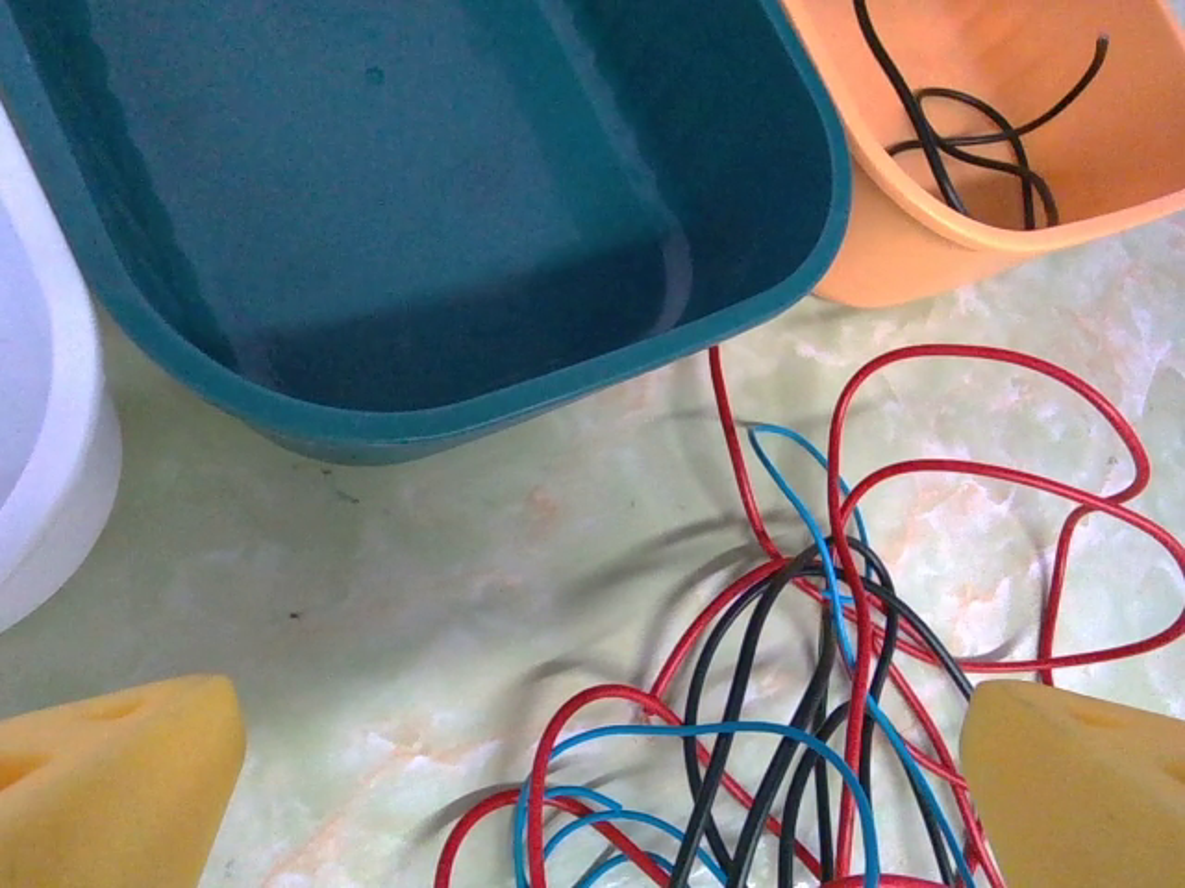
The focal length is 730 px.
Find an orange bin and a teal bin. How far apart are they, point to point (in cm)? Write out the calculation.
Orange bin: pixel (1108, 156), depth ≈ 26.6 cm
Teal bin: pixel (397, 226), depth ≈ 20.0 cm
Difference in the image plane ≈ 24.9 cm
Depth difference = 26.6 - 20.0 = 6.6 cm
Total distance = √(difference in the image plane² + depth difference²) = √(24.9² + 6.6²) = 25.8 cm
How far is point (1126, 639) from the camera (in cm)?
25.1
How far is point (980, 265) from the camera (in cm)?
20.6
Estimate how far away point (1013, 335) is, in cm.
27.4
